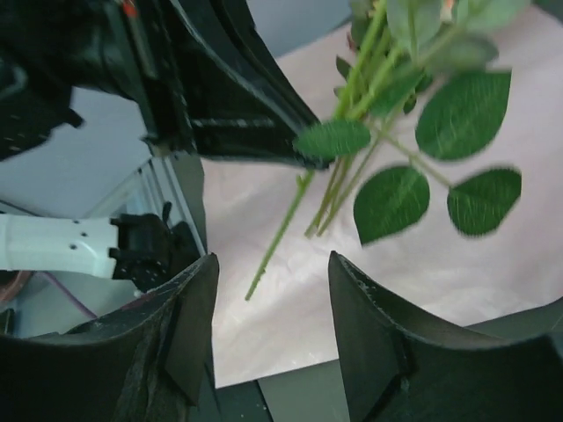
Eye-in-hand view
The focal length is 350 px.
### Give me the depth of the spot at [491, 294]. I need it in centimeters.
About 35.6 cm.

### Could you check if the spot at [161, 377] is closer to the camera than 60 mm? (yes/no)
No.

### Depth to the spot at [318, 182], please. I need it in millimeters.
About 515 mm.

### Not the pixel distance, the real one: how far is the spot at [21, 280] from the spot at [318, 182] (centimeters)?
About 70.5 cm.

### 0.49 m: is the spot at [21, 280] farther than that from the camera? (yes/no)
Yes.

